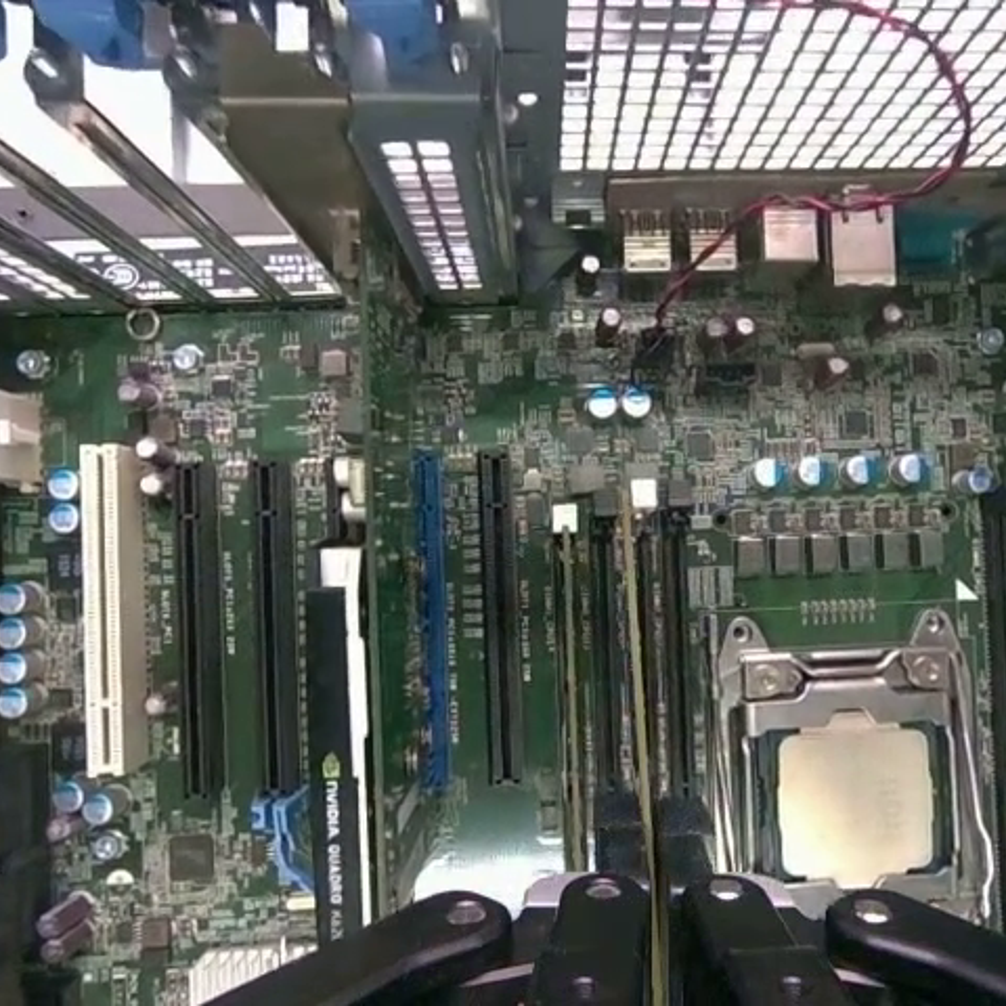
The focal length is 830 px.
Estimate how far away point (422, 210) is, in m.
0.167
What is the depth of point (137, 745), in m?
0.216
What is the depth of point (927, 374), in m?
0.241
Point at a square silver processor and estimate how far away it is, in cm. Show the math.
Pixel: (856, 803)
Endpoints: (778, 800), (933, 800)
Size in pixels = 933 - 778 = 155 px
Real size ≈ 4.4 cm
Depth = focal length * real size / size in pixels = 830 * 4.4 / 155 = 23.6 cm
